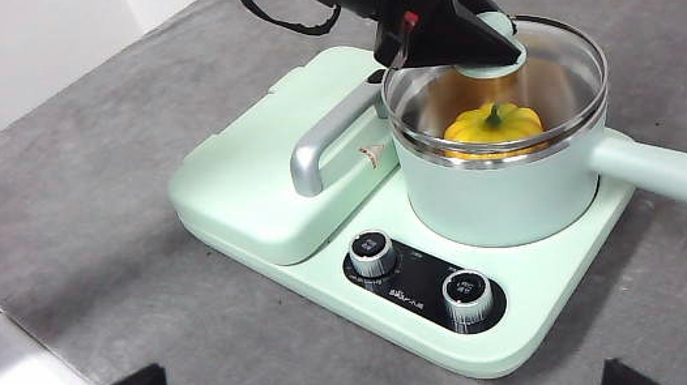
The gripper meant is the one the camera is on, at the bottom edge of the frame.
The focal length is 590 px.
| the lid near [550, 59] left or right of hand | right |
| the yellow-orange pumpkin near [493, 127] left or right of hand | right |
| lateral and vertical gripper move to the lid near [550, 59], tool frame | right: 13cm and up: 4cm |
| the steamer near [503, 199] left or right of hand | right |
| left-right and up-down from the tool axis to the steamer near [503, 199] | right: 8cm and down: 5cm |
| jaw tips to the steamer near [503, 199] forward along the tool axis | 28cm |
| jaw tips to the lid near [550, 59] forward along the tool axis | 36cm |
